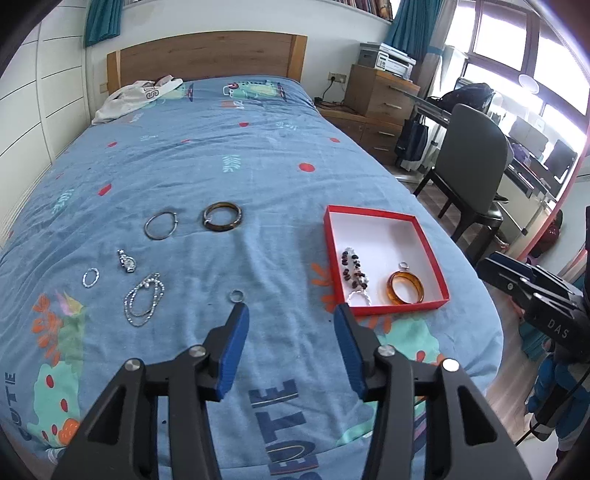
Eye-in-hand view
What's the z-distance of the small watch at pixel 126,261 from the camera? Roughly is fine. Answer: 31 cm
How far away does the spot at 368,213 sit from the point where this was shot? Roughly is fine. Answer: 44 cm
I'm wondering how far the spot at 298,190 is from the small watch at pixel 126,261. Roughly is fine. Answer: 39 cm
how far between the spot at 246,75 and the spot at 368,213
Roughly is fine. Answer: 144 cm
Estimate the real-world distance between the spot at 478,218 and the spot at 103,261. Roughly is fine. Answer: 137 cm
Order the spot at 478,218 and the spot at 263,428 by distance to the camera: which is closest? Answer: the spot at 263,428
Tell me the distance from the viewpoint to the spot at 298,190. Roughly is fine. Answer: 50 cm
